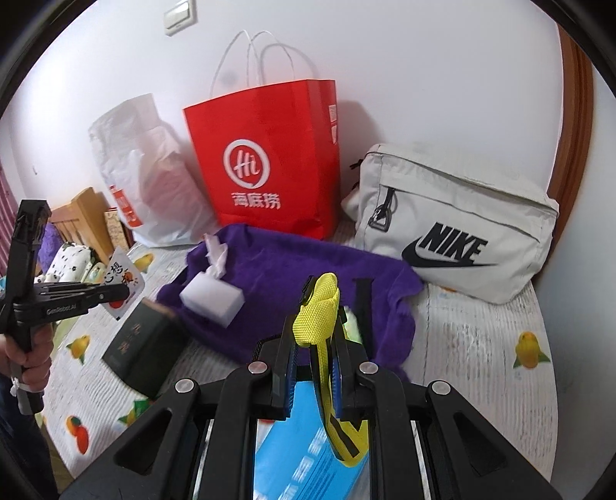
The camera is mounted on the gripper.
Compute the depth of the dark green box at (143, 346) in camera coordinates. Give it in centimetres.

22.0

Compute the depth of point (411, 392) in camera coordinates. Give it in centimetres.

6.7

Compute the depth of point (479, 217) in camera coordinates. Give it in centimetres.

25.7

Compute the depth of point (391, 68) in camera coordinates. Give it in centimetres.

28.2

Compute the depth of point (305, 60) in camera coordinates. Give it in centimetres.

30.4

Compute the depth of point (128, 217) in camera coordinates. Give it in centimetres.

37.6

